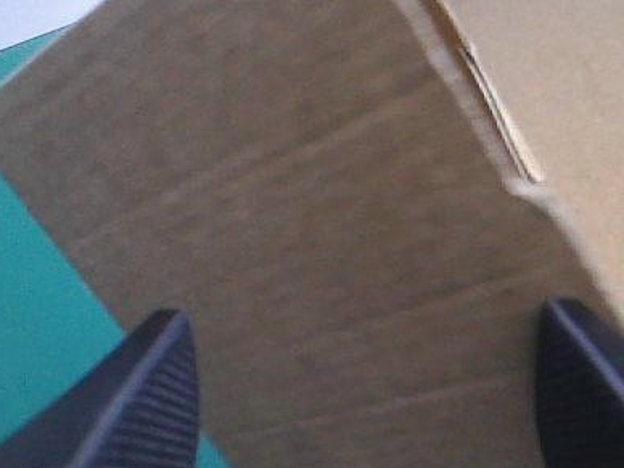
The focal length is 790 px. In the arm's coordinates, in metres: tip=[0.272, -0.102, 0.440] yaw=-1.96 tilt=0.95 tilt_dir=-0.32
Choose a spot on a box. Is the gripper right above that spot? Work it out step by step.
Box: pixel (335, 177)
Where the gripper would land: (384, 402)
Gap right in the picture ≈ -0.003 m
Gap up in the picture ≈ 0.025 m
Picture right, in the arm's axes = (cos(yaw), sin(yaw)) = (cos(-1.96), sin(-1.96)) = (-0.379, -0.925)
Picture up, in the arm's axes = (-sin(yaw), cos(yaw)) = (0.925, -0.379)
Move = gap right · picture right + gap up · picture up = -0.003 · (-0.379, -0.925) + 0.025 · (0.925, -0.379) = (0.024, -0.007) m
New position = tip + move = (0.272, -0.102) + (0.024, -0.007) = (0.296, -0.109) m
Distance to move = √(0.024² + (-0.007)²) = 0.025 m
Lined up (within 0.02 m)? 0.025 ≥ 0.02, so no
